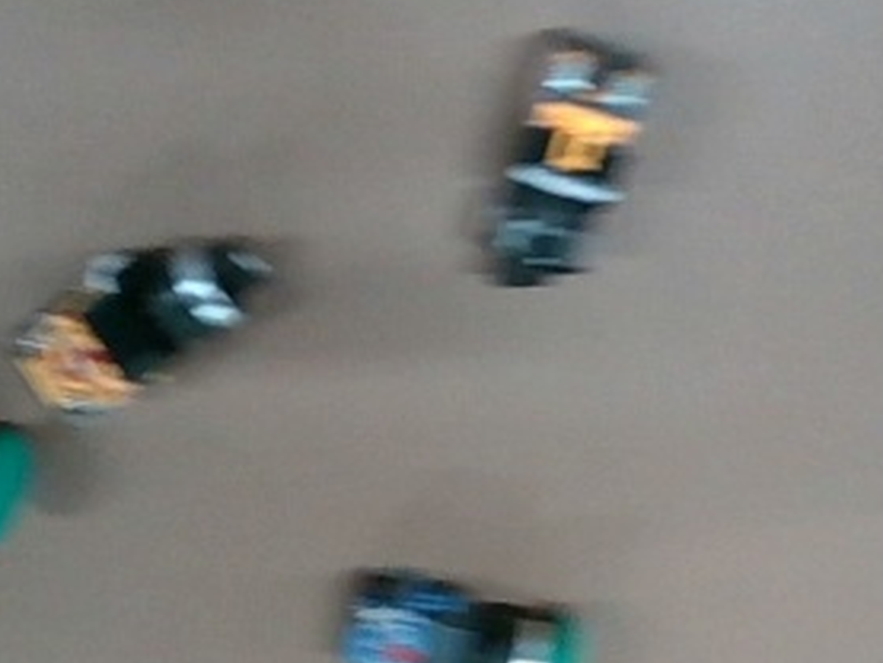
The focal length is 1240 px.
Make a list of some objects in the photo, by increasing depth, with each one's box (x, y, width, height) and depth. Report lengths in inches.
- small toy car: [491, 32, 162, 255], 13.7 in
- small toy car: [13, 242, 258, 176], 14.9 in

